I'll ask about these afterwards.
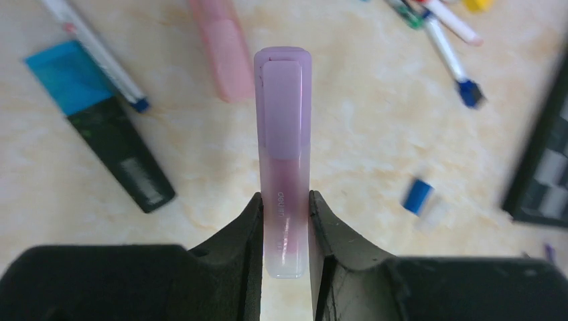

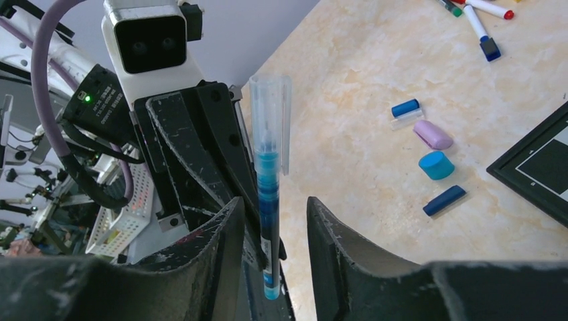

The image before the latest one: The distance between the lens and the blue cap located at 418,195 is 26.9 cm.
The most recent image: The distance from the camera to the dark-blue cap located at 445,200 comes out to 28.4 cm.
